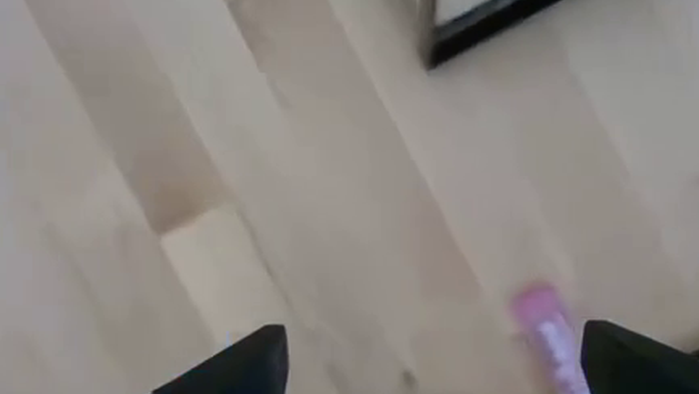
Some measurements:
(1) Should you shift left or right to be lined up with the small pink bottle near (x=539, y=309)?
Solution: I'd say right.
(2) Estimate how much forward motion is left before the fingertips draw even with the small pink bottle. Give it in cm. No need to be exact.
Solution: Estimated 16 cm.
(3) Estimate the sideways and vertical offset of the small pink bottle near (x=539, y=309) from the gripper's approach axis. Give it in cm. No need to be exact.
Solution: Shift 7 cm to the right and 7 cm down.
